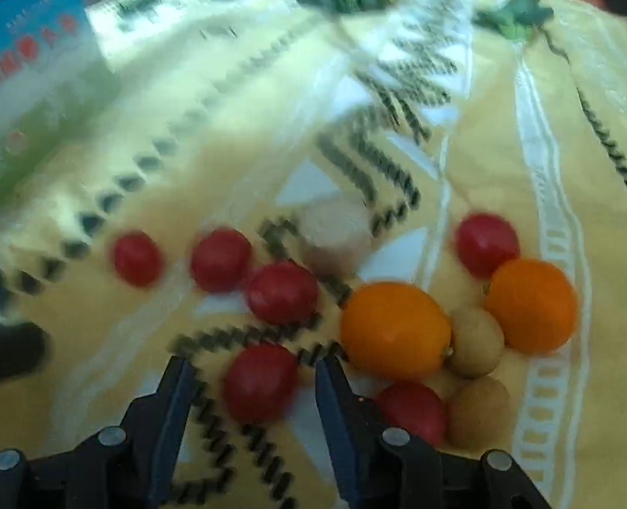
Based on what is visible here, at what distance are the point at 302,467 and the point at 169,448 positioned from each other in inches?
1.92

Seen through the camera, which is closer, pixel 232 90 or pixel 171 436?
pixel 171 436

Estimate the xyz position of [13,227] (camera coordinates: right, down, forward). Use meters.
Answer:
(-0.190, -0.022, 0.172)

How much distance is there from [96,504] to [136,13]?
806 mm

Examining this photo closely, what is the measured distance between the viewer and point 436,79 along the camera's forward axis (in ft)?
0.881

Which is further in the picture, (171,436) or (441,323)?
(441,323)

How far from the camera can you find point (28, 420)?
0.330 feet

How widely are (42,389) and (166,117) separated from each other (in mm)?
198

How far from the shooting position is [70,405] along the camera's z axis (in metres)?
0.107

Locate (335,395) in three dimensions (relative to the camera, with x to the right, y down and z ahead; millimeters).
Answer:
(7, 38, 93)

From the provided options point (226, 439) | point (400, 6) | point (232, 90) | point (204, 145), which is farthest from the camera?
point (400, 6)

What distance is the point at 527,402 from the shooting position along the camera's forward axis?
107mm

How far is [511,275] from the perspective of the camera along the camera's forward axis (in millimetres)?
119

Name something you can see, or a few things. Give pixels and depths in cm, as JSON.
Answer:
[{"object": "small red cherry tomato", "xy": [260, 382], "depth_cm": 10.9}, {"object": "tan round longan", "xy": [480, 412], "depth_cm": 10.0}]

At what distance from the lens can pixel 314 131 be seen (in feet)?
0.690

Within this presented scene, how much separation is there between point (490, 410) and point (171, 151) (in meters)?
0.216

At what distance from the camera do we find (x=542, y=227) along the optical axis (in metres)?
0.151

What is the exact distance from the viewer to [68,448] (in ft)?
0.315
